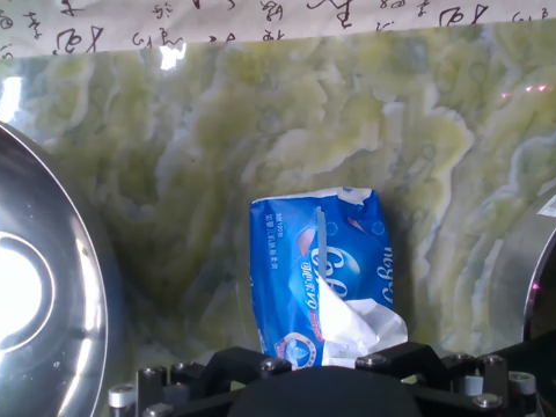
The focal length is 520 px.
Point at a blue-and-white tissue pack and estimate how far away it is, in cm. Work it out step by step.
Pixel: (320, 243)
Endpoints: (251, 293), (393, 266)
Apparent size = sqrt((393 - 251)^2 + (293 - 266)^2) = 145 px
Physical size ≈ 11.1 cm
Depth = focal length * physical size / apparent size = 520 * 11.1 / 145 = 39.8 cm
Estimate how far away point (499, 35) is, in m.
0.43
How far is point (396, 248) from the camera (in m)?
0.43
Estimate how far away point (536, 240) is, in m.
0.32
